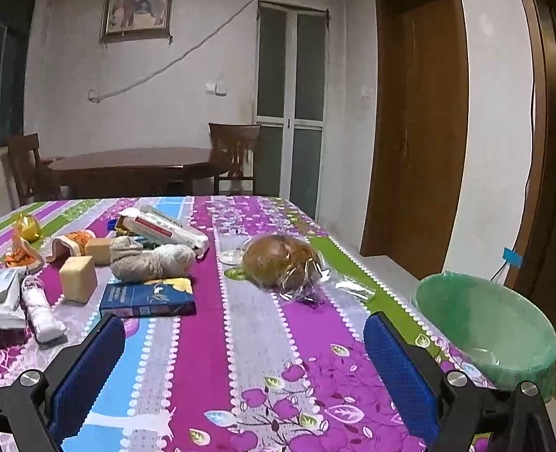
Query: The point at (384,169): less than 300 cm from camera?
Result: Yes
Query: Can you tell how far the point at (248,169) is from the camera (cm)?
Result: 249.3 cm
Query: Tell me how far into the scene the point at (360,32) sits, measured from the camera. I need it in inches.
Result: 83.6 in
